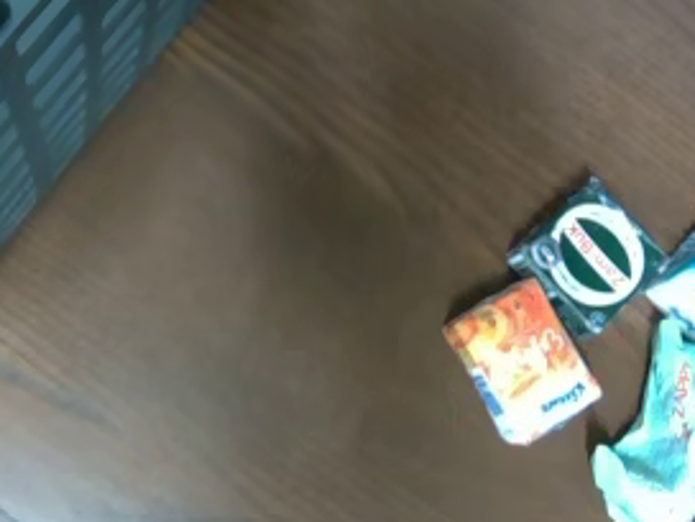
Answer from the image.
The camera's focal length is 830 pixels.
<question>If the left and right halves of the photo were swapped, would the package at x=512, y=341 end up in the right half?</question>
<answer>No.</answer>
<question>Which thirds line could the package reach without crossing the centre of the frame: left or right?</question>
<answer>Right.</answer>
